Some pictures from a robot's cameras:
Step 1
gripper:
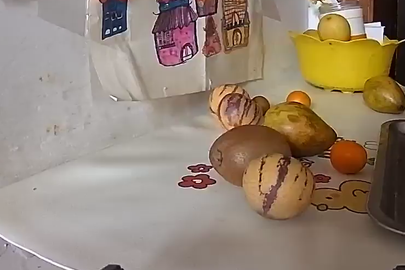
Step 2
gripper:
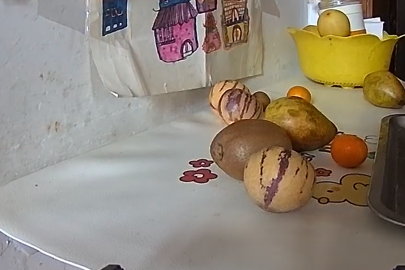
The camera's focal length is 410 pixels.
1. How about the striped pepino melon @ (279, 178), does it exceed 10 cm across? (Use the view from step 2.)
No
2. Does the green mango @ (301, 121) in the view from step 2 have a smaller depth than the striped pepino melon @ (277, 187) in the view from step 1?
No
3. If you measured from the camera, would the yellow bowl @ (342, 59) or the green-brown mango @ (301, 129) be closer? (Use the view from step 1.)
The green-brown mango
